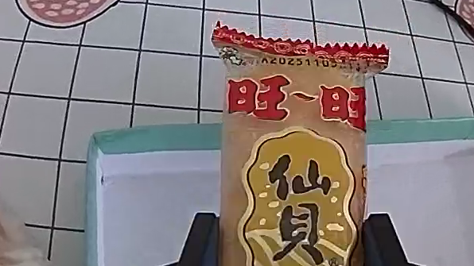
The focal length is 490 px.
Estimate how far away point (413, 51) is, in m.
0.265
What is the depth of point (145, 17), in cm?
23.3
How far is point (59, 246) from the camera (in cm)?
17.0
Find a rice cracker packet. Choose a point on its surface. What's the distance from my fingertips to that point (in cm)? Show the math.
Where the fingertips would meet: at (284, 230), depth ~ 13.1 cm
Rice cracker packet: at (291, 201), depth ~ 11.8 cm
Forward = object depth - fingertip depth = 11.8 - 13.1 = -1.3 cm
Right of the fingertips ~ 0.2 cm
Down from the fingertips ~ -1.1 cm
Total distance = sqrt(forward**2 + right**2 + down**2) = sqrt((-1.3)**2 + 0.2**2 + (-1.1)**2) = 1.7 cm
